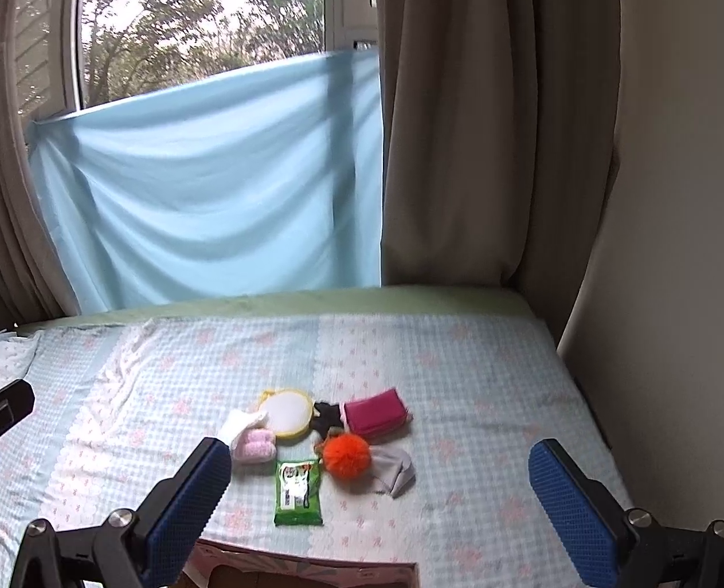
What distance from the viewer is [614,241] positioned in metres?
0.686

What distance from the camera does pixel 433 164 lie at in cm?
74.9

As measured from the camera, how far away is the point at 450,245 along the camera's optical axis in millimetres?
852

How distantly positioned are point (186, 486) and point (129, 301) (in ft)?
4.414

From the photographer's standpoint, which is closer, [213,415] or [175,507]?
[175,507]

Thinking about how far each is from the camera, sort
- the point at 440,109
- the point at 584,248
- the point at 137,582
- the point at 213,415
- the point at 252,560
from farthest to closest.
the point at 584,248
the point at 440,109
the point at 213,415
the point at 252,560
the point at 137,582

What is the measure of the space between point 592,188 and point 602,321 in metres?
0.337

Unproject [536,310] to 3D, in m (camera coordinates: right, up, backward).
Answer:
(0.492, -0.035, -0.910)

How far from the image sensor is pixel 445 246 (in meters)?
0.855

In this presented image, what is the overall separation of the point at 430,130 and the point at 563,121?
12.48 inches

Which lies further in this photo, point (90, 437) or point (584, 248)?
point (584, 248)

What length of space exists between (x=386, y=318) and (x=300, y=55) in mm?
739

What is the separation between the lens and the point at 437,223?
0.824 meters

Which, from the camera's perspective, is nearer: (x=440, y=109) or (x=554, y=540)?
(x=554, y=540)

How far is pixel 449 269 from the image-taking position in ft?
2.938

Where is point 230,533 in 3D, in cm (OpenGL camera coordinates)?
(-20.7, -35.3, -41.3)

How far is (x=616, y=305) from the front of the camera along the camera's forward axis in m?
0.680

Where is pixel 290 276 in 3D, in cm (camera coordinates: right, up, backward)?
(-23.1, 5.9, -113.1)

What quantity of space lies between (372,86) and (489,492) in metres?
0.955

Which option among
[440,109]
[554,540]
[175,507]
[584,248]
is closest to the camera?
[175,507]

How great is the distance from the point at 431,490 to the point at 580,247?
70.3 cm

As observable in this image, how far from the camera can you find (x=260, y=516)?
44.1 centimetres

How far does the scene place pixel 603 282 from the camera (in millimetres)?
737
